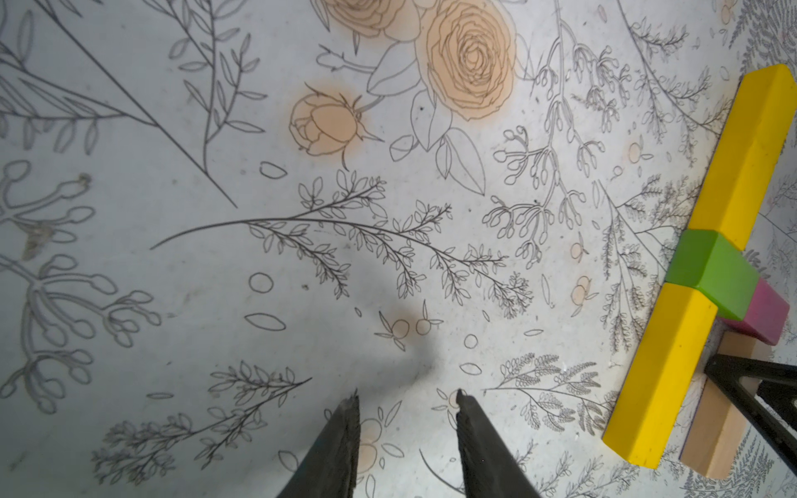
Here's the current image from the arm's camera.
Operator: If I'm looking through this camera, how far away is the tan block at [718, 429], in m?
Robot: From the viewpoint of this photo, the tan block at [718, 429] is 0.179 metres away.
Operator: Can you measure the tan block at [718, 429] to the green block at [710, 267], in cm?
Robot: The actual distance between the tan block at [718, 429] and the green block at [710, 267] is close to 11.5 centimetres.
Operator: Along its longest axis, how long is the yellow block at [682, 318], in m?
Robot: The length of the yellow block at [682, 318] is about 0.089 metres.
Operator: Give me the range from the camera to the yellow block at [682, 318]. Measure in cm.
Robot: Measured from the camera, the yellow block at [682, 318] is 14.4 centimetres away.
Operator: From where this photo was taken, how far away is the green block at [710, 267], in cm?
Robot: The green block at [710, 267] lies at roughly 14.4 centimetres from the camera.
